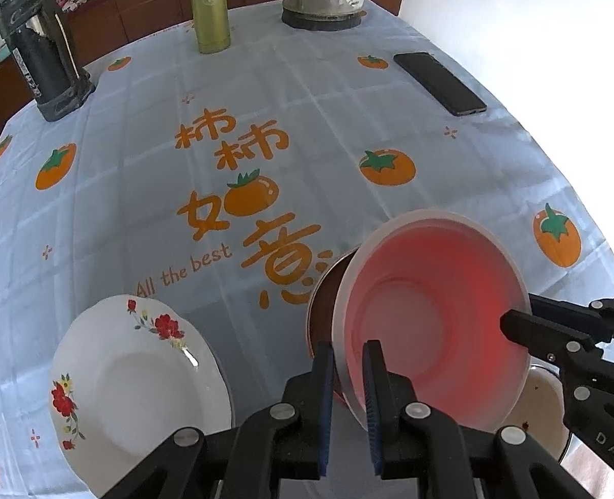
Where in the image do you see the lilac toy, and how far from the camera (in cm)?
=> not in view
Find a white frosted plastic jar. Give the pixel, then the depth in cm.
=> not in view
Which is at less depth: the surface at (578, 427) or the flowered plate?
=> the surface at (578, 427)
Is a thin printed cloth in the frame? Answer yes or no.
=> yes
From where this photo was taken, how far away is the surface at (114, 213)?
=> 30.7 cm
